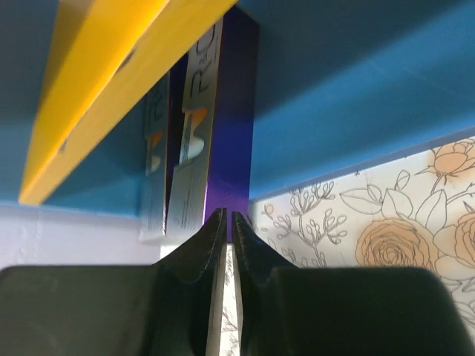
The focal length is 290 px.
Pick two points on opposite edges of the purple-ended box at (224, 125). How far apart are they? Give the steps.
Actual size ≈ 5.4 cm
Edges: (184, 120), (252, 129)
Apparent size = √((252 − 184)² + (129 − 120)²) = 69 px
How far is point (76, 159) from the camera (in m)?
0.14
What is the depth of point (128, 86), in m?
0.09
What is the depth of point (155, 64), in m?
0.08
